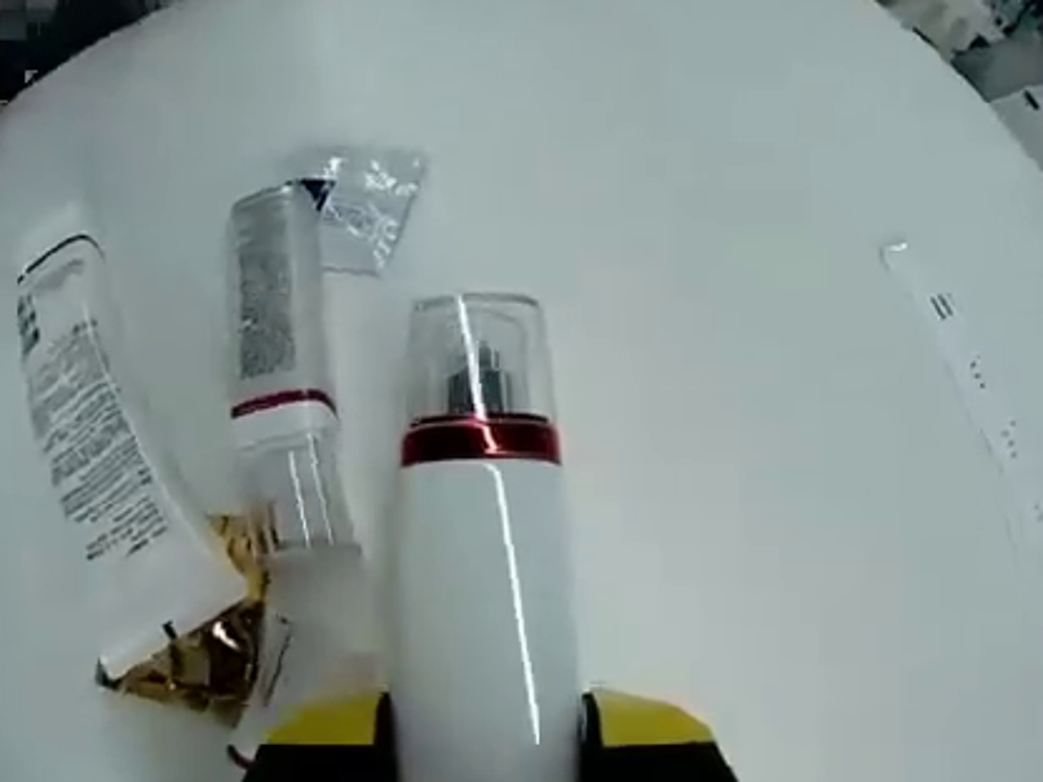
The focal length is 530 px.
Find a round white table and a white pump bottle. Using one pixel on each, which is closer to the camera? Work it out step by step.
Round white table: at (773, 289), depth ≈ 18.2 cm
White pump bottle: at (485, 690), depth ≈ 9.0 cm
Compare the depths: 9.0 < 18.2
Closer to the camera: white pump bottle
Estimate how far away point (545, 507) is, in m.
0.110
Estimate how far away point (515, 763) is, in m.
0.084
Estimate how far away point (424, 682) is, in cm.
9.3
